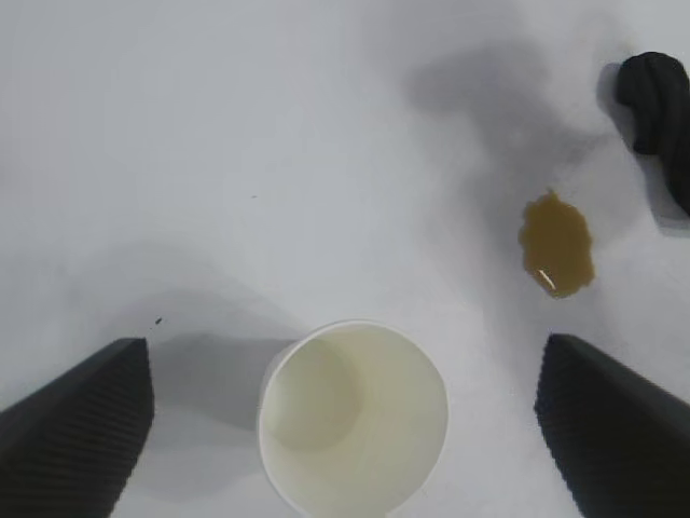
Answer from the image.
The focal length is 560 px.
The physical length of the yellowish-brown stain at 554,234 comes to roughly 2 inches.
Going straight from the white paper cup at 353,410 to the yellowish-brown stain at 554,234 covers 5 inches.
